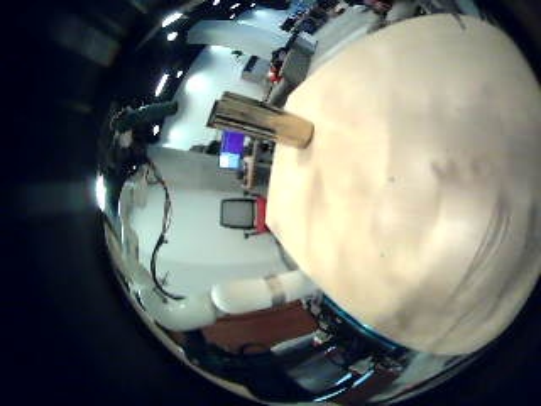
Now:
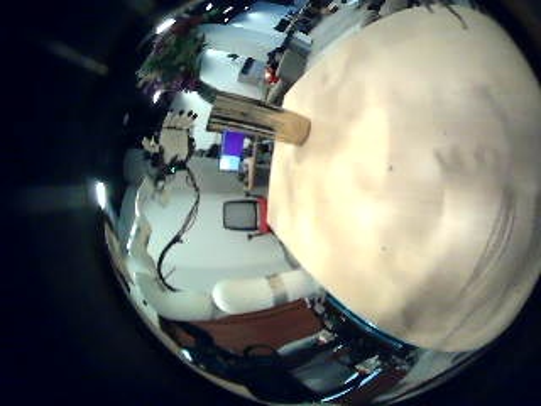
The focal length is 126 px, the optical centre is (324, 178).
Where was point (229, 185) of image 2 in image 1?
[227, 183]
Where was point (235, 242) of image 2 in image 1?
[232, 240]
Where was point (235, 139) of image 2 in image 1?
[236, 137]
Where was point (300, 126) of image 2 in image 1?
[302, 129]
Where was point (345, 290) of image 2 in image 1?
[342, 292]
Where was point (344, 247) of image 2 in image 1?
[342, 251]
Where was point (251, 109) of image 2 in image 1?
[251, 109]
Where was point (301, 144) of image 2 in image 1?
[303, 148]
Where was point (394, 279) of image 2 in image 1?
[390, 284]
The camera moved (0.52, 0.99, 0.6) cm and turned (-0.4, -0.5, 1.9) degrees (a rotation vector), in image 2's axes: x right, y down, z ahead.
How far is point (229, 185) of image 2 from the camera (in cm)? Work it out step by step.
Same point in image 1: (227, 183)
Lens distortion: too large to triangulate
Depth ~ 196.7 cm
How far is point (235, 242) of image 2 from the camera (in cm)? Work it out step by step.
Same point in image 1: (232, 240)
Lens distortion: too large to triangulate
Depth ~ 167.0 cm
